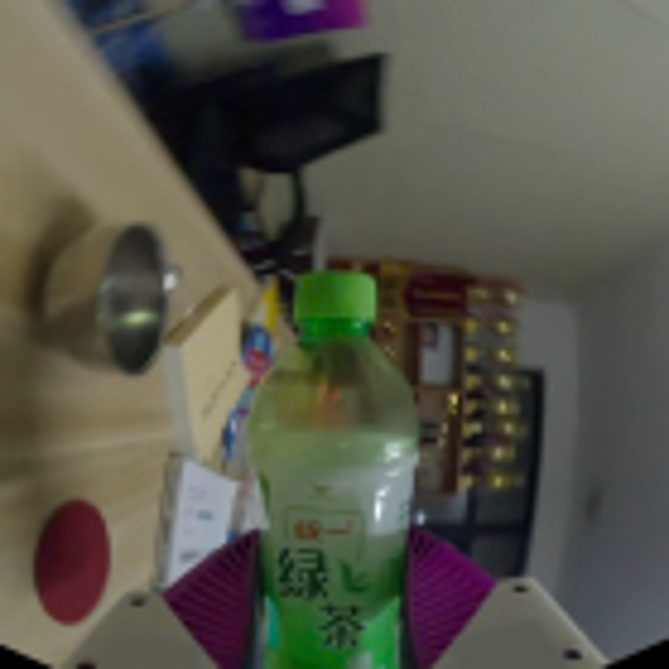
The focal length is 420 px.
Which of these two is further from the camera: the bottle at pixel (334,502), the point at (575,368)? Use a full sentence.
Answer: In terms of distance to the camera, between the bottle at pixel (334,502) and the point at (575,368) the larger belongs to the point at (575,368).
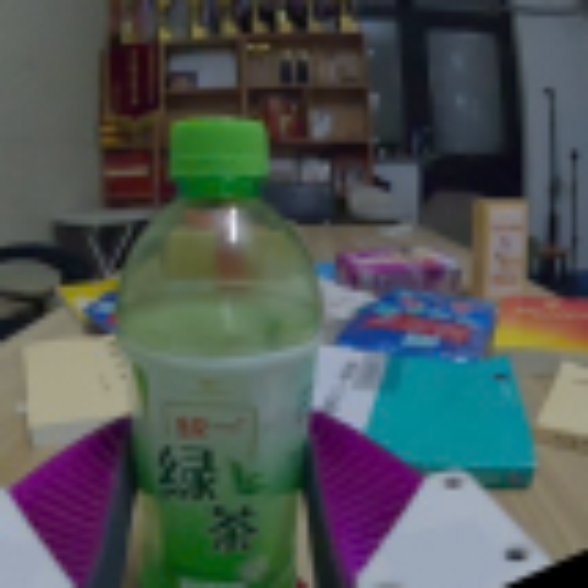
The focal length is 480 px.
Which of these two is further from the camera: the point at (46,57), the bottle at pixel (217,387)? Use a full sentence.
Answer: In terms of distance to the camera, between the point at (46,57) and the bottle at pixel (217,387) the larger belongs to the point at (46,57).
